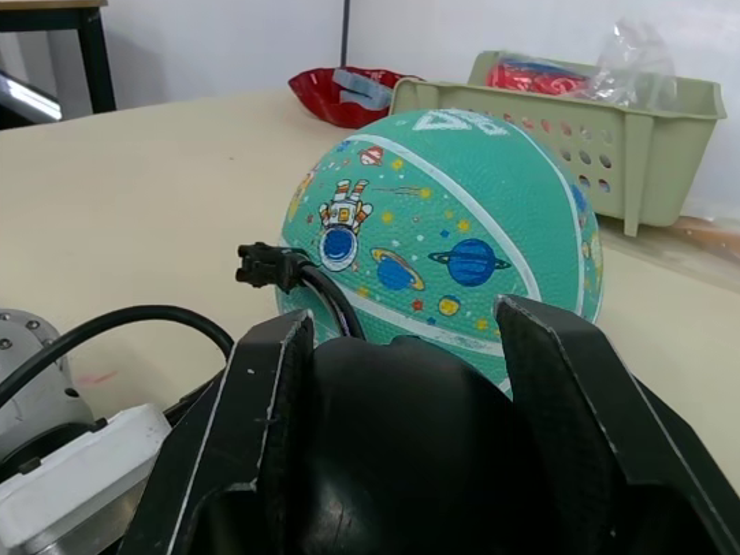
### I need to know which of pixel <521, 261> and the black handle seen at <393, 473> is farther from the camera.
pixel <521, 261>

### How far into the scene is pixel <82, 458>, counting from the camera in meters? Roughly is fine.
approximately 0.14 m

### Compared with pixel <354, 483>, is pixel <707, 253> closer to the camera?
no

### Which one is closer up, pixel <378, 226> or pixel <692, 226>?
pixel <378, 226>

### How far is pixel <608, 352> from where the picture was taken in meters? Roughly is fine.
approximately 0.07 m

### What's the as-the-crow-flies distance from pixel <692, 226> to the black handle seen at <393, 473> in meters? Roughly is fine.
approximately 0.52 m

